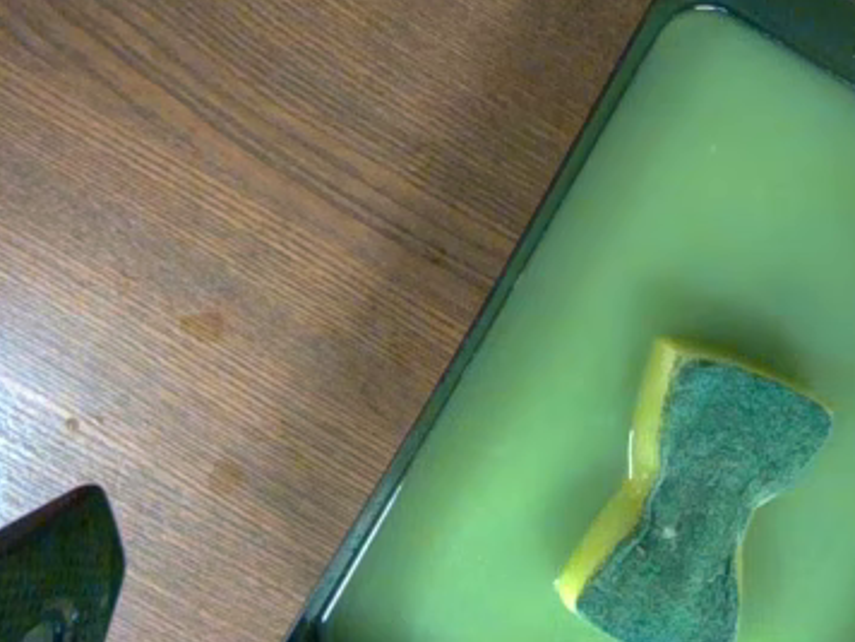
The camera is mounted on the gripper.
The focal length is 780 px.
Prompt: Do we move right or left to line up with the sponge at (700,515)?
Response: Right

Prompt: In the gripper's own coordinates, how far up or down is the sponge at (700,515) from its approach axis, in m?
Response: 0.105 metres down

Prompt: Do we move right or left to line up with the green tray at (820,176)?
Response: Right

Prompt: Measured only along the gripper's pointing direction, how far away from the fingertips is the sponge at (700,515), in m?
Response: 0.107 metres

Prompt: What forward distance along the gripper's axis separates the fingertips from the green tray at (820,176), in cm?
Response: 17.5 centimetres

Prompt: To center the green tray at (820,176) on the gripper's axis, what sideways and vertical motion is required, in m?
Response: 0.105 metres to the right, 0.022 metres down

